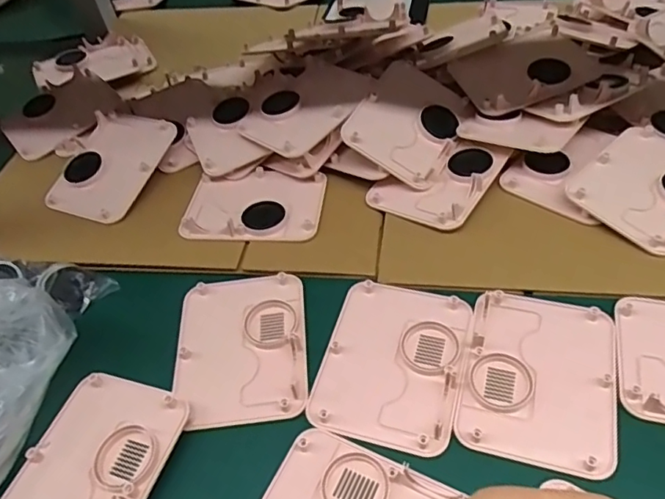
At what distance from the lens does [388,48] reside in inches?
25.17

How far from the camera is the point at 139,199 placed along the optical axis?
0.54m

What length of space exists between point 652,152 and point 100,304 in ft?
1.63

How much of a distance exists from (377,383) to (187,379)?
0.14m

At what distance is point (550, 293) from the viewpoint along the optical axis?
42.6 centimetres

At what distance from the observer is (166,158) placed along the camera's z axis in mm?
569

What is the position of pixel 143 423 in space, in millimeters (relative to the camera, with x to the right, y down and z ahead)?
(-127, 117, 377)

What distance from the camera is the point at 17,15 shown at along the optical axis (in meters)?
1.01

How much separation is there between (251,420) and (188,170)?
30.8cm

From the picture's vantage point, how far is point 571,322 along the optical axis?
1.327 feet

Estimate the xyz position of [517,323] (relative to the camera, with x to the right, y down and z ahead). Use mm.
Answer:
(136, 54, 409)

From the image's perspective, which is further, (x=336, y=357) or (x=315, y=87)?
(x=315, y=87)

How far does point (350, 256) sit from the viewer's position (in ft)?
1.53

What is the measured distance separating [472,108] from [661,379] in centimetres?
29.9

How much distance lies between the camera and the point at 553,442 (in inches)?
13.78

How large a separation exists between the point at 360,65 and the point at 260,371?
0.39 m

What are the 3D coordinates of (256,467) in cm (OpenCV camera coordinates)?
(-4.9, 14.0, 35.7)

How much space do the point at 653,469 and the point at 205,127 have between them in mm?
480

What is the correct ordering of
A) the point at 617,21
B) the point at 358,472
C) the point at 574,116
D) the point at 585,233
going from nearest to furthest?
1. the point at 358,472
2. the point at 585,233
3. the point at 574,116
4. the point at 617,21

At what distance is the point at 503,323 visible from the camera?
1.342 ft

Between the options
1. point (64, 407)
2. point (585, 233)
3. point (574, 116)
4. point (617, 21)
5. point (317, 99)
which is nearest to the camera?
point (64, 407)

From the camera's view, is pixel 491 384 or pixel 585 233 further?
pixel 585 233

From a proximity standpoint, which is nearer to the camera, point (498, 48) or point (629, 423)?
point (629, 423)
